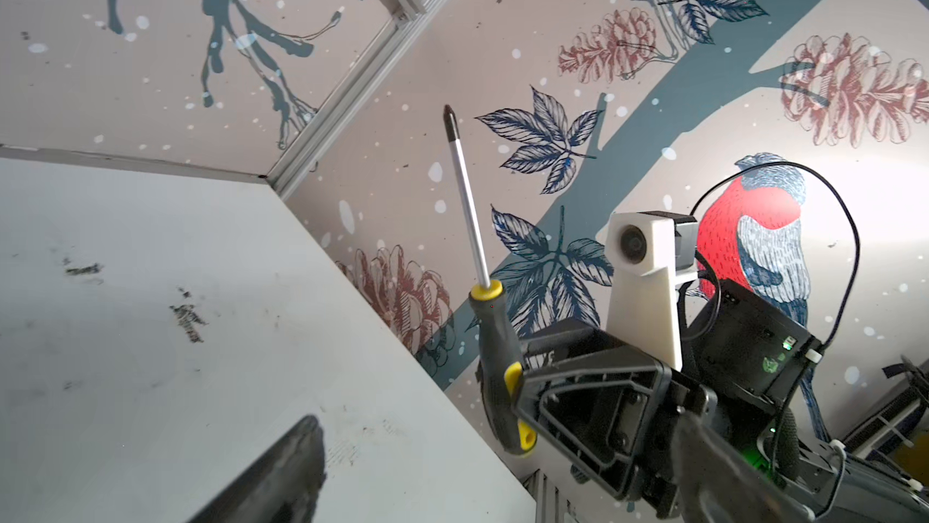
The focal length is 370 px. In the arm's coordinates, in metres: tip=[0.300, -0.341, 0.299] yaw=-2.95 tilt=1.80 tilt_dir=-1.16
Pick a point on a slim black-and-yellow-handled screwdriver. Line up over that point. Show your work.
Slim black-and-yellow-handled screwdriver: at (499, 342)
Going straight down, the gripper lands: below the image
Gap right in the image ≈ 0.009 m
Gap up in the image ≈ 0.068 m
Image right, in the arm's axes = (cos(yaw), sin(yaw)) = (cos(-2.95), sin(-2.95)) = (-0.982, -0.190)
Image up, in the arm's axes = (-sin(yaw), cos(yaw)) = (0.190, -0.982)
Move = gap right × image right + gap up × image up = 0.009 × (-0.982, -0.190) + 0.068 × (0.190, -0.982) = (0.004, -0.068) m
Target = tip + move = (0.300, -0.341) + (0.004, -0.068) = (0.304, -0.409) m
Length of the move = √(0.004² + (-0.068)²) = 0.068 m
Already lined up (within 0.02 m)? 0.068 ≥ 0.02, so no
